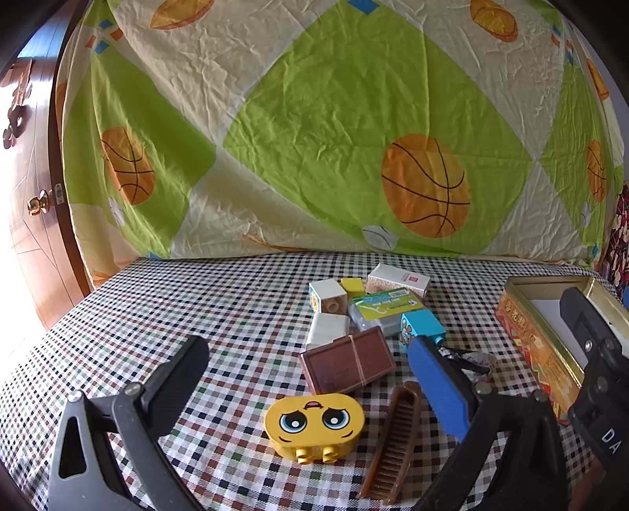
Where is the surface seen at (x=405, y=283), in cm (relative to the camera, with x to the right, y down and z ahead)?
(12.1, 1.8, 27.8)

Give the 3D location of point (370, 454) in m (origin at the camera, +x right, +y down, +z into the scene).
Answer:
(0.044, 0.129, 0.125)

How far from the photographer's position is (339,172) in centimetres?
31.9

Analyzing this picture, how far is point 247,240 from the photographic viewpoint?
1.312ft

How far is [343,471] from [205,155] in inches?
17.08

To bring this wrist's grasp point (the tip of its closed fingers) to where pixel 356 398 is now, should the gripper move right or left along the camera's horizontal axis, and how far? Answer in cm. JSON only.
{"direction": "right", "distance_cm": 4.0}

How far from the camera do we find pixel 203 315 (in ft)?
0.908

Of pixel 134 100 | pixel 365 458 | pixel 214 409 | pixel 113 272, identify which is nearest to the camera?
pixel 365 458

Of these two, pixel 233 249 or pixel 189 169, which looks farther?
pixel 233 249

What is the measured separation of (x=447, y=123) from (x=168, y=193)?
46.7 centimetres

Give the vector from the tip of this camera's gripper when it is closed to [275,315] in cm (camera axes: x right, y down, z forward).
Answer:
(-3.6, 2.0, 14.5)

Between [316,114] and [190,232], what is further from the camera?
[190,232]

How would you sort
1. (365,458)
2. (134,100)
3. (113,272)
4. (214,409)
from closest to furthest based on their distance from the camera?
(365,458)
(214,409)
(134,100)
(113,272)

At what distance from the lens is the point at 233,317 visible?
0.895 feet

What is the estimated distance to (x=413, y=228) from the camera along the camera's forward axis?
1.136 ft

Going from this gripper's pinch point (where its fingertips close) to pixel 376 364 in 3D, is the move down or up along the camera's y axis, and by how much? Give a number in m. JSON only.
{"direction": "down", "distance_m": 0.043}

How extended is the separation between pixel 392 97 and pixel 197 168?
320mm

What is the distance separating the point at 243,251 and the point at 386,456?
370 mm

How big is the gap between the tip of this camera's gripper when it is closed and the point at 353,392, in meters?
0.091

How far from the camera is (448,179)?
0.300 metres

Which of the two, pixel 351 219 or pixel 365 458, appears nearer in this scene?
pixel 365 458

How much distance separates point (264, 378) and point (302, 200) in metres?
0.262

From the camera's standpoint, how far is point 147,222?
1.183ft

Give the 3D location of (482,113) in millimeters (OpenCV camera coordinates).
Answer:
(274, -243, 240)

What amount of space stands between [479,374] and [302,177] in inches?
12.74

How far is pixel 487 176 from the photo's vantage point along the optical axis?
0.286 meters

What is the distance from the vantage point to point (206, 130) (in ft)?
1.021
